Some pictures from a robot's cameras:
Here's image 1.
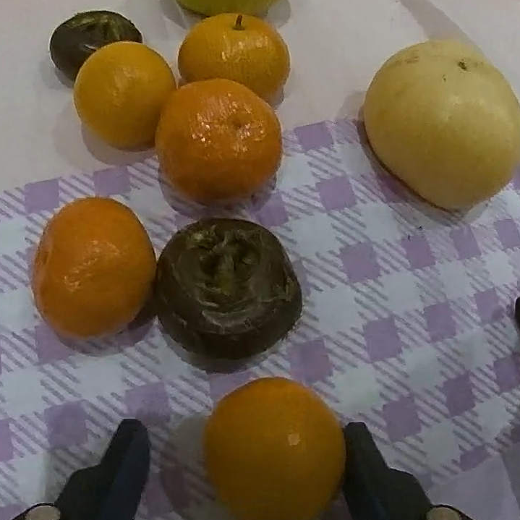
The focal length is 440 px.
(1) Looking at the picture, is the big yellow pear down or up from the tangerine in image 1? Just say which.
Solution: up
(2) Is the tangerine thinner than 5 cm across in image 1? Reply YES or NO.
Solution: YES
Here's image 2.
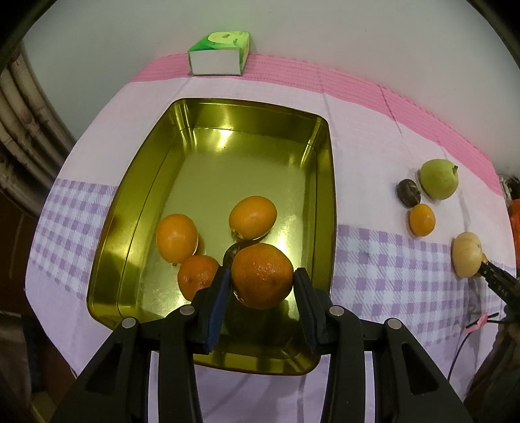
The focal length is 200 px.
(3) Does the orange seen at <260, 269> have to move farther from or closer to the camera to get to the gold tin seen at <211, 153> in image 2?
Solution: farther
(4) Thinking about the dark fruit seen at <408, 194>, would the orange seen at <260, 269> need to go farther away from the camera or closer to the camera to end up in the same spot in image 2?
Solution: farther
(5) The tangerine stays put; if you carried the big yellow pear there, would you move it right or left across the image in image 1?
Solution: left
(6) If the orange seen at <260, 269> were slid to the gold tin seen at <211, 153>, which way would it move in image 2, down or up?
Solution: up
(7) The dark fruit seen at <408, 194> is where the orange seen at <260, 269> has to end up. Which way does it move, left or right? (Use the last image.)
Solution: right
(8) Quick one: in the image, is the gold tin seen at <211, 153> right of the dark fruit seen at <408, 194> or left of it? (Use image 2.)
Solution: left
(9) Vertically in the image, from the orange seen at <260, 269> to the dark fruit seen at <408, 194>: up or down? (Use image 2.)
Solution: up
